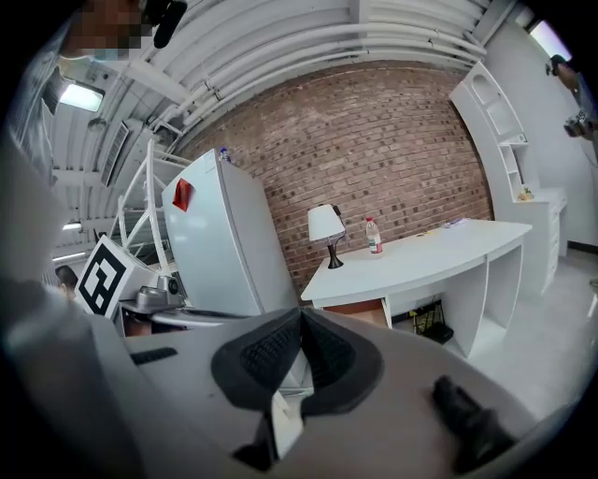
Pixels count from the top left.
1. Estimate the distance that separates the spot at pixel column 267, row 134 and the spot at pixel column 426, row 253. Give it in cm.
148.9 centimetres
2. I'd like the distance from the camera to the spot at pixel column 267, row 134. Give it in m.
1.115 metres
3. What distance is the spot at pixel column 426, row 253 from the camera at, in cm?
54.8 centimetres
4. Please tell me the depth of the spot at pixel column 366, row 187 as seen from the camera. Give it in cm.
100.9 centimetres
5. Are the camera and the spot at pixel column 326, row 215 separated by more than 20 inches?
Yes
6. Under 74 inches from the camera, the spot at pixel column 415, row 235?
Yes
